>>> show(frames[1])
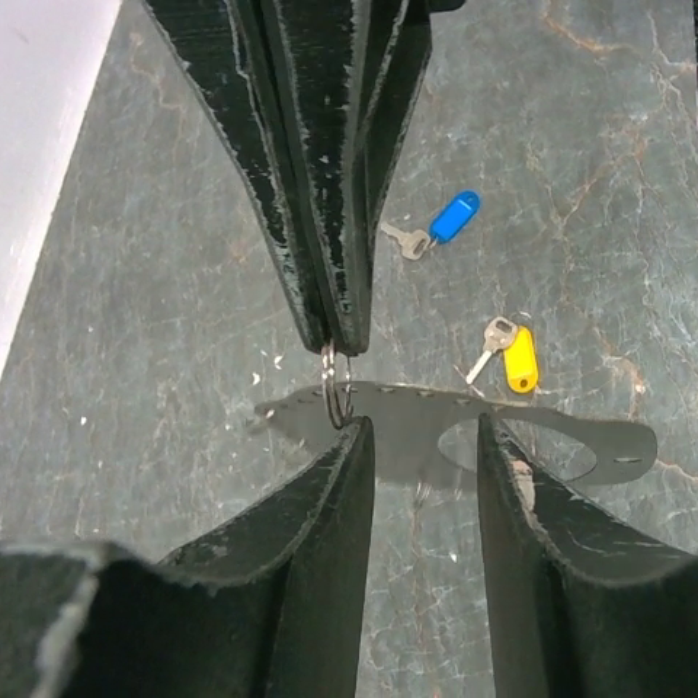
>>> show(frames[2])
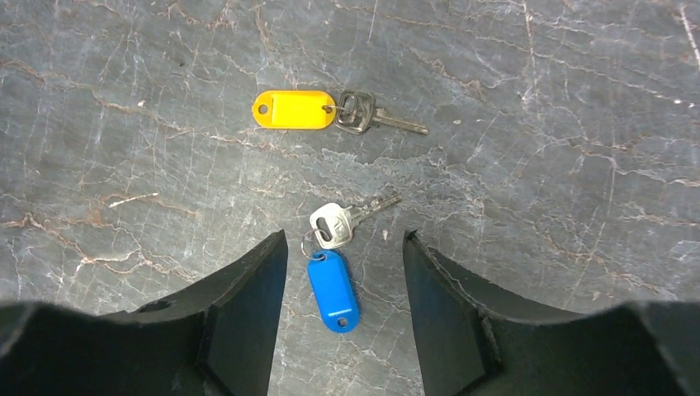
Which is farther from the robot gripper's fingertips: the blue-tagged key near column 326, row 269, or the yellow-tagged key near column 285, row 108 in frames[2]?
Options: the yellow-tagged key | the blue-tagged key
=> the yellow-tagged key
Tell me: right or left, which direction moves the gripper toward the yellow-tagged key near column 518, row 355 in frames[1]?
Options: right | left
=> right
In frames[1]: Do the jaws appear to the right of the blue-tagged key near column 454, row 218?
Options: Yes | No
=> No
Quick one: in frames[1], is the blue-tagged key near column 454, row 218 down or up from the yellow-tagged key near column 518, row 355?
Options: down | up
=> up
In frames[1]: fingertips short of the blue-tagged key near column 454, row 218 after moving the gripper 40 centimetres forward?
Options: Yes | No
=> No
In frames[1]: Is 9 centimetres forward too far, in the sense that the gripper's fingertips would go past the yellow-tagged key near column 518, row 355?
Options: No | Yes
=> No
